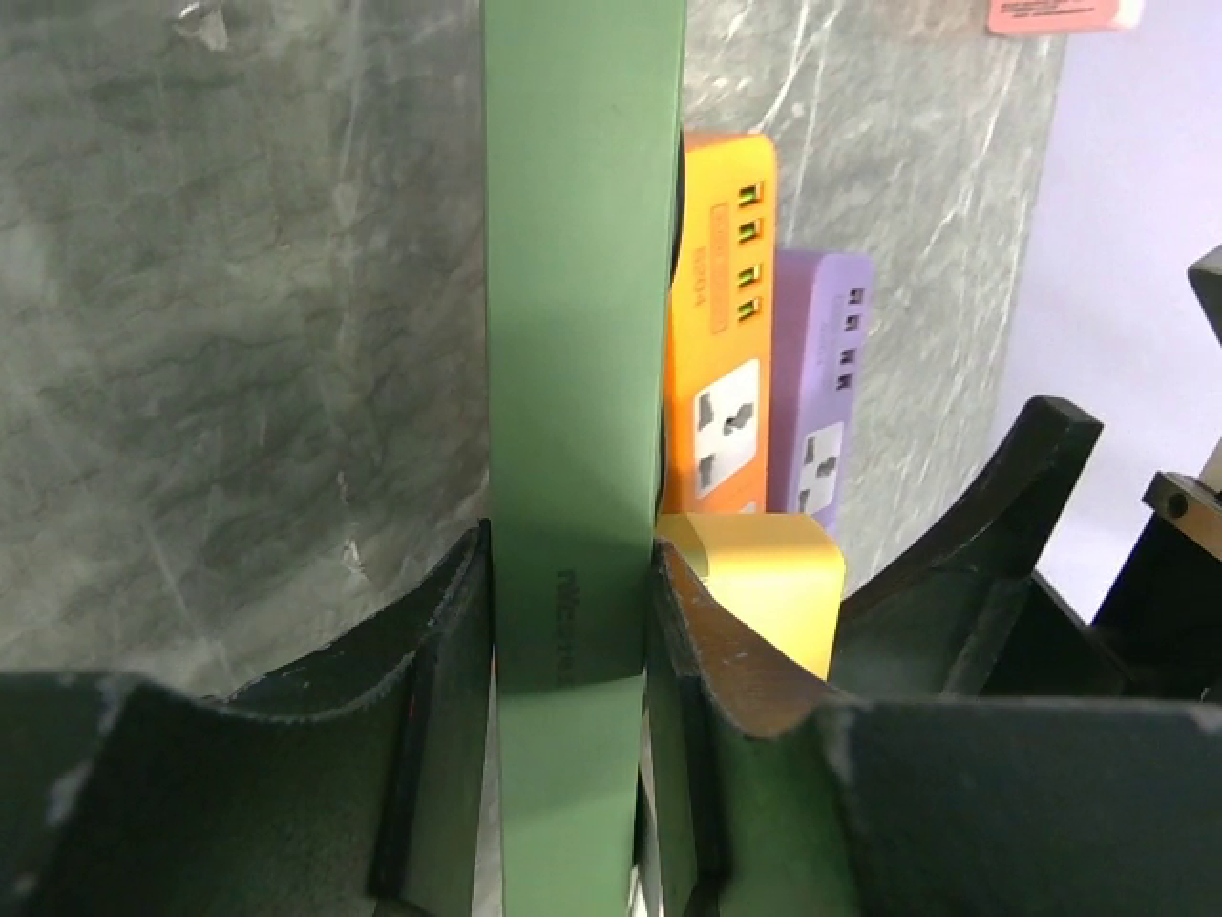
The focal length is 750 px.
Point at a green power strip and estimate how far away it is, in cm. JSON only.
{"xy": [579, 75], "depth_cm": 10.3}
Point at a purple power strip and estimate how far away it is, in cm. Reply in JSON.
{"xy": [825, 287], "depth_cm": 24.5}
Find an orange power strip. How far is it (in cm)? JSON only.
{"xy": [718, 339], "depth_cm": 20.1}
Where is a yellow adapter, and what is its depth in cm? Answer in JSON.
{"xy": [770, 564], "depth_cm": 15.9}
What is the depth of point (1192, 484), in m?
0.18
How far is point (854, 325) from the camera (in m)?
0.28
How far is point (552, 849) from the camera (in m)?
0.15
